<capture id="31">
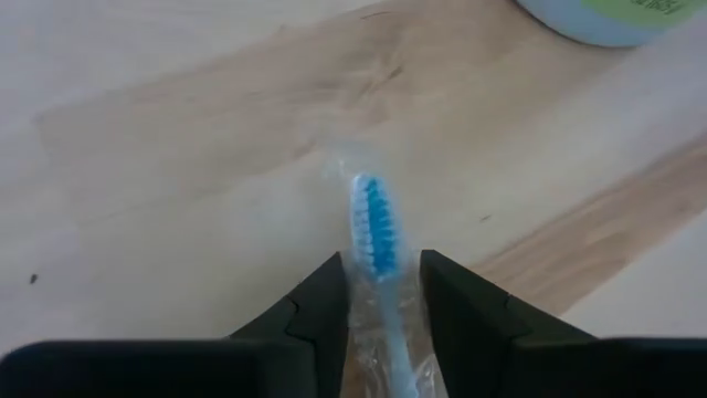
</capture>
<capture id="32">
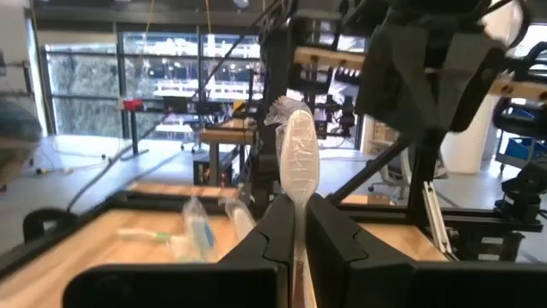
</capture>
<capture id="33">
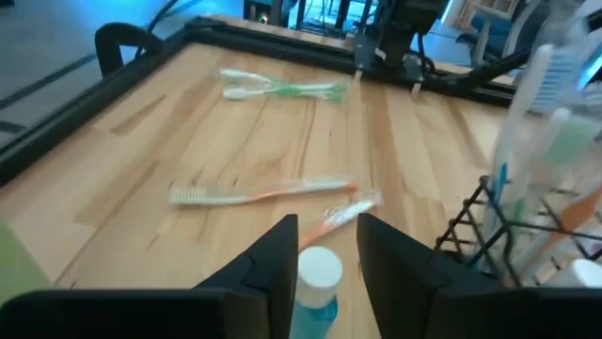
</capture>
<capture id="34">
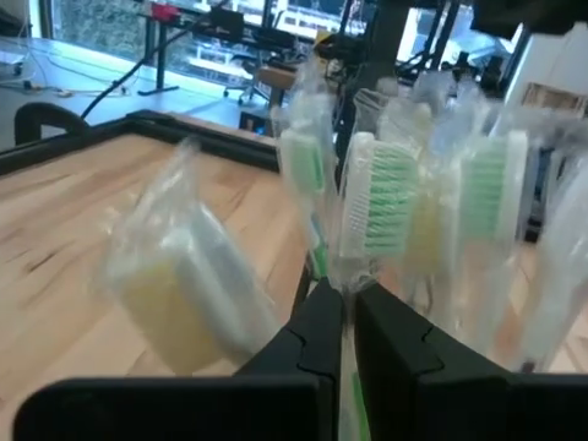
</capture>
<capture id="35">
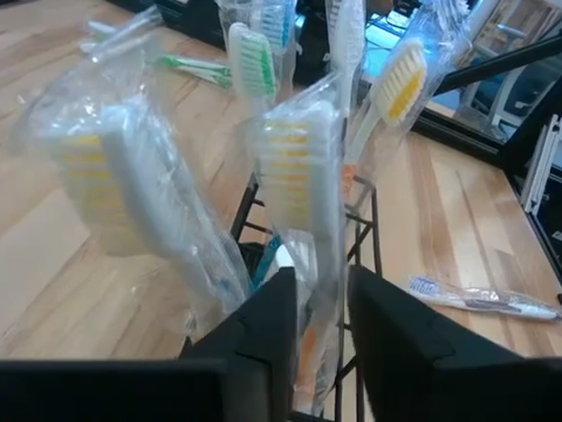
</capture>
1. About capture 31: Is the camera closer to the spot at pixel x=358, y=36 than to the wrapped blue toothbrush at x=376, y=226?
no
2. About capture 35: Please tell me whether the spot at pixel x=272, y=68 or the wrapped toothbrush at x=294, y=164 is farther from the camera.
the spot at pixel x=272, y=68
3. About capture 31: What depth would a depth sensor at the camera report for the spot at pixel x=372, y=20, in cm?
13.6 cm
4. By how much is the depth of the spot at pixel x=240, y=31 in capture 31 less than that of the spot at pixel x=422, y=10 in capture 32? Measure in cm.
5.8 cm
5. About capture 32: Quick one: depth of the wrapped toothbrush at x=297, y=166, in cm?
10.1 cm
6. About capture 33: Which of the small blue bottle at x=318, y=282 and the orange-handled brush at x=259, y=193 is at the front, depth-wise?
the small blue bottle
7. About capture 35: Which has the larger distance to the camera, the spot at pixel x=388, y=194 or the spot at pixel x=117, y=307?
the spot at pixel x=388, y=194
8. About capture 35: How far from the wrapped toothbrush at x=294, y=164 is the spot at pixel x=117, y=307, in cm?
18.1 cm
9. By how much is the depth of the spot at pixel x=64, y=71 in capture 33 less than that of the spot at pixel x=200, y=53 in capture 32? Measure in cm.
232.4 cm
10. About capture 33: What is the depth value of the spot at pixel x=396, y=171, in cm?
36.1 cm
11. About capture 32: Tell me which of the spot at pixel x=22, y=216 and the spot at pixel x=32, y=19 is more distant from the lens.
the spot at pixel x=32, y=19
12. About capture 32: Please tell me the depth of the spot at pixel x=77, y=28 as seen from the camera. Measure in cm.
430.8 cm
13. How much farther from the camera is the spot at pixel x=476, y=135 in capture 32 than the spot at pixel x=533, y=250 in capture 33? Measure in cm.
362.7 cm
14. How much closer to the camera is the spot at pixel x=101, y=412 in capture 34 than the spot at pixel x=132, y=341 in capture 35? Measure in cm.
18.5 cm
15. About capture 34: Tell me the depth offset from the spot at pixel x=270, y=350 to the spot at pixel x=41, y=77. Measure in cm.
374.8 cm
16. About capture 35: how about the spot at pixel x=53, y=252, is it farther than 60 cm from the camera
no
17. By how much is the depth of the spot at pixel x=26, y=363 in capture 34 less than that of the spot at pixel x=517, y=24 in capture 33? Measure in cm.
165.6 cm
